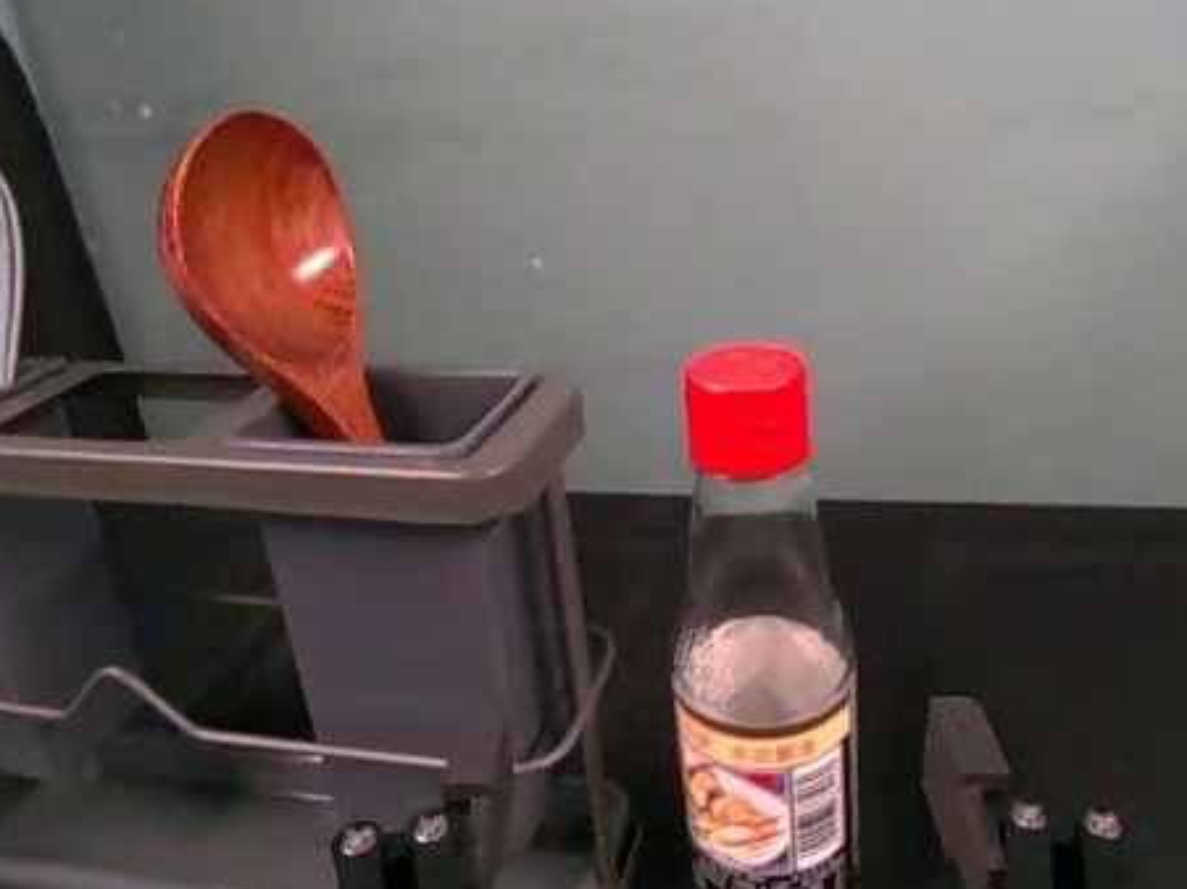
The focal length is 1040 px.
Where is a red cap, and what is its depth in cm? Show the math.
Location: (751, 414)
Opposite edges: (747, 343), (747, 480)
Apparent size = 480 − 343 = 137 px
Actual size ≈ 3.3 cm
Depth = focal length × actual size ÷ apparent size = 1040 × 3.3 ÷ 137 = 25.1 cm
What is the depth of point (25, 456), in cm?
24.7
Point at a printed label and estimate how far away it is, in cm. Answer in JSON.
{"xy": [767, 790], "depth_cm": 25.1}
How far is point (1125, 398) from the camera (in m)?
0.774
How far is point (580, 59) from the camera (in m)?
0.756
